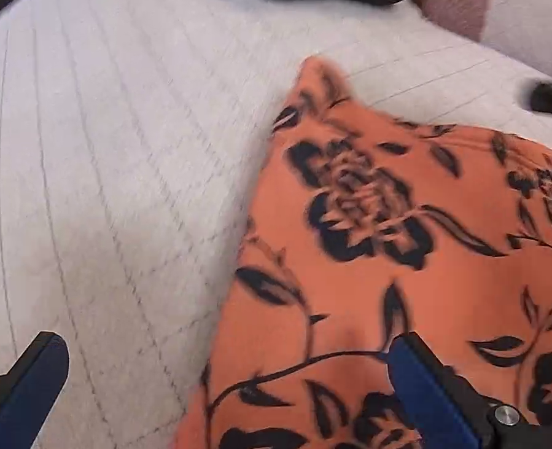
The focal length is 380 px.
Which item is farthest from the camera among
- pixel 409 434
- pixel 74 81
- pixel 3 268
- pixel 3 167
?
pixel 74 81

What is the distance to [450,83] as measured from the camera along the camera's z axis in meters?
0.28

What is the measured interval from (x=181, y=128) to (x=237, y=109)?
0.04 m

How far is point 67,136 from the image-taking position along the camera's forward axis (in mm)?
210

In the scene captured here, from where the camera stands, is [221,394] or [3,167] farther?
[3,167]

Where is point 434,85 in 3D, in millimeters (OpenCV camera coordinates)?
(129, -109, 270)

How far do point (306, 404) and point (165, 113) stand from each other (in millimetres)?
184

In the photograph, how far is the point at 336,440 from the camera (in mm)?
130

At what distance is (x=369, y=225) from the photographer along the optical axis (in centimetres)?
18.5

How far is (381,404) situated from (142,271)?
12.3 centimetres

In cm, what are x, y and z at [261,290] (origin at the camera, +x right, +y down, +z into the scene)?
(-0.6, 2.8, 16.2)

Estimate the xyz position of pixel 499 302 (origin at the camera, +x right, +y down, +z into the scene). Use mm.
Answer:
(118, 40, 170)

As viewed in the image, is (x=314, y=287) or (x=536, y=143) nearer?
(x=314, y=287)

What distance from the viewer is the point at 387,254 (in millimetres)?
177

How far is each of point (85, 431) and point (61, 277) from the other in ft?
0.25

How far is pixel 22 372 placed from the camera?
73mm

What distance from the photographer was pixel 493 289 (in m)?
0.17

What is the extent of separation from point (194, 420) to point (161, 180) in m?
0.12

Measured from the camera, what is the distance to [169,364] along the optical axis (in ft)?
0.49

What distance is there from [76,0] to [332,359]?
1.331 feet

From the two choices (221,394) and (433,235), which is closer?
(221,394)

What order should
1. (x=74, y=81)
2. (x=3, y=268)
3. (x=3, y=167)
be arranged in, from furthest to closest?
(x=74, y=81) → (x=3, y=167) → (x=3, y=268)

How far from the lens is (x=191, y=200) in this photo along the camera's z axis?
7.56 inches
